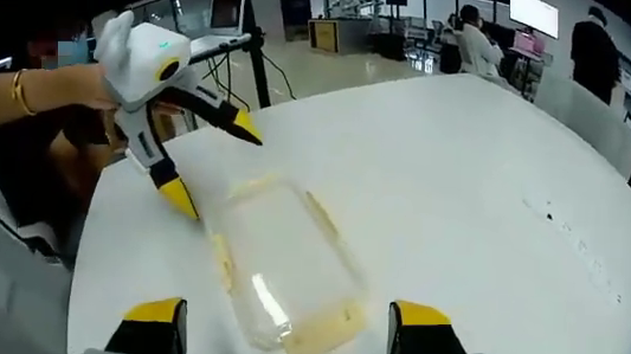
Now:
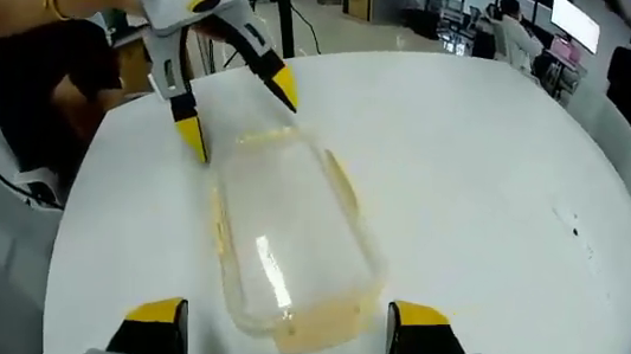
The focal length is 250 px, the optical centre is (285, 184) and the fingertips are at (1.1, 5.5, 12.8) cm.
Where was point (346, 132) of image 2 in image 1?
[322, 172]
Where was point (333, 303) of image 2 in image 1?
[327, 314]
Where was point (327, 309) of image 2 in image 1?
[322, 318]
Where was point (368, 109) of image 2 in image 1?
[341, 147]
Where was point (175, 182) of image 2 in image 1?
[173, 238]
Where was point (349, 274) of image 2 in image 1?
[336, 288]
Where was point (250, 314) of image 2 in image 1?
[260, 330]
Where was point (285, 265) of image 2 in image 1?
[280, 291]
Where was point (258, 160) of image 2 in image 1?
[247, 209]
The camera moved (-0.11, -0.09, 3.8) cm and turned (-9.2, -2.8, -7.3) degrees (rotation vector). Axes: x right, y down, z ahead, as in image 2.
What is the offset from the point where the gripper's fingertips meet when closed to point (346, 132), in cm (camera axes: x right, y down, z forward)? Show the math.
Same point in image 1: (322, 172)
Lens distortion: small
Without the rotation = (322, 172) rotated by (9.2, 2.8, 7.3) degrees = (339, 137)
Shift in x = 339 - 346 = -7 px, too small to triangulate
Estimated depth: about 27.1 cm
Right of the camera: about 6.8 cm
Down from the camera: about -5.9 cm
Offset = (right, down, depth) - fingertips = (6.8, -5.9, 27.1) - (1.1, 5.5, 12.8) = (5.7, -11.4, 14.3) cm
Between the fingers? no
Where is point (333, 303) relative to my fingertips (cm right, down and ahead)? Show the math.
Same point in image 1: (327, 314)
Lens distortion: too large to triangulate
Estimated depth: about 14.9 cm
Right of the camera: about 3.1 cm
Down from the camera: about 7.8 cm
Offset = (right, down, depth) - fingertips = (3.1, 7.8, 14.9) - (1.1, 5.5, 12.8) = (2.0, 2.3, 2.1) cm
Between the fingers? no
